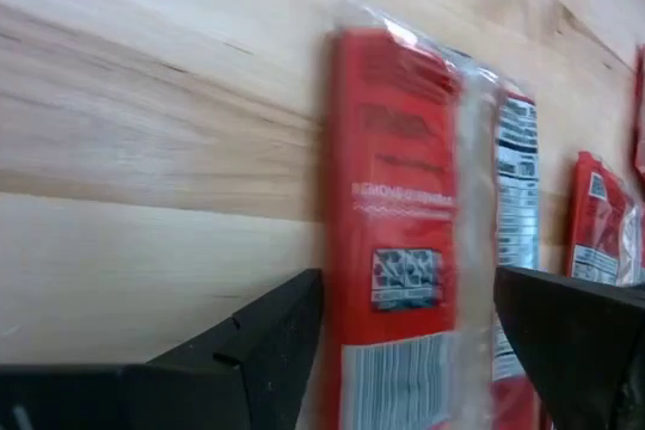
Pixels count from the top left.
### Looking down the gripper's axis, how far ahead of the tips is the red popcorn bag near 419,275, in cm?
0.6 centimeters

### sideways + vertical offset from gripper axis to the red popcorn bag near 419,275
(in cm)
right by 0.5 centimeters, up by 0.1 centimeters

